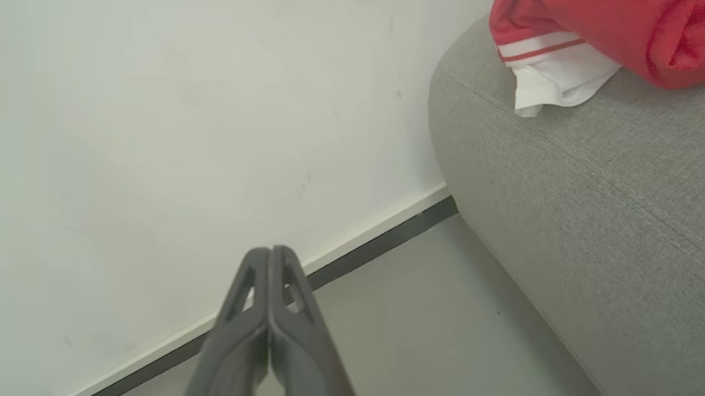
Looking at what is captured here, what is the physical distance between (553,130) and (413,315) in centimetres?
40.7

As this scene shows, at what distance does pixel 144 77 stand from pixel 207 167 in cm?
15.4

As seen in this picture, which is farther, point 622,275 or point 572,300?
point 572,300

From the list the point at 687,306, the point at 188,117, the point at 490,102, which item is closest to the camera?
the point at 687,306

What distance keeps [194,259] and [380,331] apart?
32.9 cm

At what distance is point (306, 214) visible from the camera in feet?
2.313

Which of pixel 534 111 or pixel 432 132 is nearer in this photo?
pixel 534 111

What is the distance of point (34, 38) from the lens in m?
0.477

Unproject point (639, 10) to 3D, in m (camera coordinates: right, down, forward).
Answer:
(0.153, -0.101, 0.252)

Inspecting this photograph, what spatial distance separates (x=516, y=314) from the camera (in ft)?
1.944

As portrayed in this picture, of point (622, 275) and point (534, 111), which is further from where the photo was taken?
point (534, 111)

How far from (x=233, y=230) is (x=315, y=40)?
0.322 meters

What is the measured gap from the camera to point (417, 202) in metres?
0.747

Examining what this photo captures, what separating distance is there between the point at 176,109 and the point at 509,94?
41.7 centimetres

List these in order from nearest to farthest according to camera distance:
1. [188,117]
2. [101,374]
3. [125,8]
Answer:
[125,8] → [188,117] → [101,374]

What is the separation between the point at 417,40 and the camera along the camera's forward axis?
606mm

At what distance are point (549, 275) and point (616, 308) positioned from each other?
0.086m

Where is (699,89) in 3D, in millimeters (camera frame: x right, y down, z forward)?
(189, -59, 259)

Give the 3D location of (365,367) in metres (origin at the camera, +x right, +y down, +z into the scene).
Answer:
(0.020, 0.252, 0.630)

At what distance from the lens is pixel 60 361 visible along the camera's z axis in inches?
28.35

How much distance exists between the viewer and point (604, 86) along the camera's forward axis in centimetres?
31.0

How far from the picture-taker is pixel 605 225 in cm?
28.0

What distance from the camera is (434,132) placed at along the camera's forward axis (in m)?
0.541
